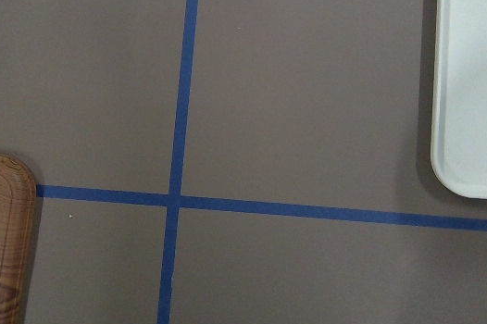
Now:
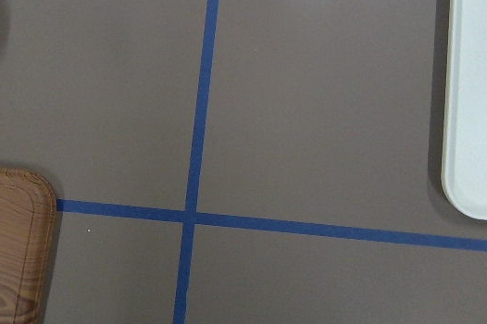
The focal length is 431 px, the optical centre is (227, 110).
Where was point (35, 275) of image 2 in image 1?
[16, 262]
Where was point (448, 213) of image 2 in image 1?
[439, 192]
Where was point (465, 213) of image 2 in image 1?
[456, 192]
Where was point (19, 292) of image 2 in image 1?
[0, 280]
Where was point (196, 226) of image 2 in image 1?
[181, 209]
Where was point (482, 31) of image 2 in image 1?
[472, 6]
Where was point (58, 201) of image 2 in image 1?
[39, 186]
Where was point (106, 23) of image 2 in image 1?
[85, 3]
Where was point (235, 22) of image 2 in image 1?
[218, 0]
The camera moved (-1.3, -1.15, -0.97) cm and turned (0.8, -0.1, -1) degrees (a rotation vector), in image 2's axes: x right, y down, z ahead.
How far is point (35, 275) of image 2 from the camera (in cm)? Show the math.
In image 1: (16, 262)
Lens distortion: small
With the camera's turn undone = (16, 262) rotated by (-0.8, 0.1, 1) degrees = (13, 265)
Disparity in x = 13 − 35 = -22 px
Pixels from centre = 13 − 227 = -214 px
Depth = (focal length × move right − pixels from centre × move ahead) ÷ disparity = (431 × (-1.3) − (-214) × (-0.97)) ÷ (-22) = (-560.3 − 207.58) ÷ (-22) = -767.88 ÷ (-22) = 34.9 cm
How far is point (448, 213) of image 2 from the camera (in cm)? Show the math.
In image 1: (439, 192)
Lens distortion: small
With the camera's turn undone = (439, 192) rotated by (-0.8, 0.1, 1) degrees = (439, 202)
Disparity in y = 202 − 213 = -11 px
Pixels from centre = 202 − 110 = 92 px
Depth = (focal length × move down − pixels from centre × move ahead) ÷ disparity = (431 × (-1.15) − 92 × (-0.97)) ÷ (-11) = (-495.65 − (-89.24)) ÷ (-11) = -406.41 ÷ (-11) = 36.9 cm
